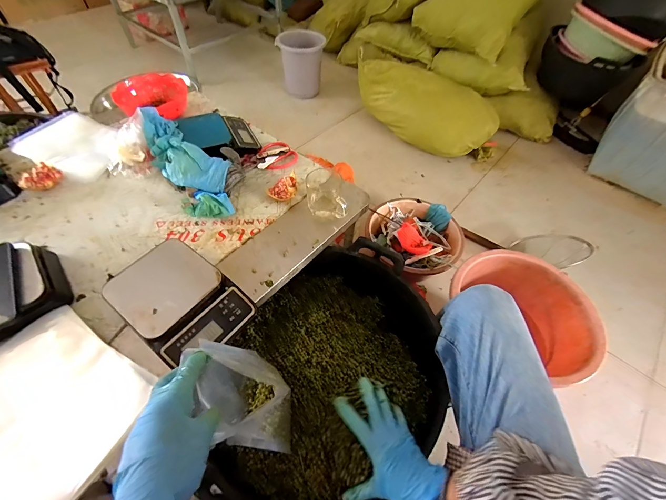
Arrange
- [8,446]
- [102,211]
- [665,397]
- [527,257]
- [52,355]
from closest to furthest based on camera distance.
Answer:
[8,446] < [52,355] < [102,211] < [527,257] < [665,397]

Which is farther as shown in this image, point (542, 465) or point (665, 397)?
point (665, 397)

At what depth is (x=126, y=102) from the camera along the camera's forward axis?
0.840m

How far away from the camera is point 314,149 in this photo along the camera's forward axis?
151.1 centimetres

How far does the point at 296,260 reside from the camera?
0.601 m

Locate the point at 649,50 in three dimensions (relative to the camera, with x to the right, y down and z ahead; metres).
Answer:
(1.318, -0.830, 1.251)

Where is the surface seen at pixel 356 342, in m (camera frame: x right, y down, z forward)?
(0.047, 0.185, 0.602)

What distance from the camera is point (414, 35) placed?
1560 millimetres

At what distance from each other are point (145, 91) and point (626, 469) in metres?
1.224

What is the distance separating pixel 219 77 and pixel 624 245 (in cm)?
256.7

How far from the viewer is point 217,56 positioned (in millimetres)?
2125

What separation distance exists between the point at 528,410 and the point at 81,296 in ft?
2.461

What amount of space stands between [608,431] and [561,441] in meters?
0.657

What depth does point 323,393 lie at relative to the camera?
512 mm

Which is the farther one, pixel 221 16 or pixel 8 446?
pixel 221 16

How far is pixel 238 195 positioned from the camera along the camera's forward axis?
27.26 inches

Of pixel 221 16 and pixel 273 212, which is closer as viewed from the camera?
pixel 273 212

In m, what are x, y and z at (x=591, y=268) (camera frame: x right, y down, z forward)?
(0.998, 0.072, 1.163)

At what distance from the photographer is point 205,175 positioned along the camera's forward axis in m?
0.652

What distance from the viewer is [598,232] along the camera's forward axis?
1296mm

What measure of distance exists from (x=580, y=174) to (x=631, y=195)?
238 millimetres

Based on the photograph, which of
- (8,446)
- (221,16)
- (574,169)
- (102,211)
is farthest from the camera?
(221,16)

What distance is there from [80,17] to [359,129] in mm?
1869
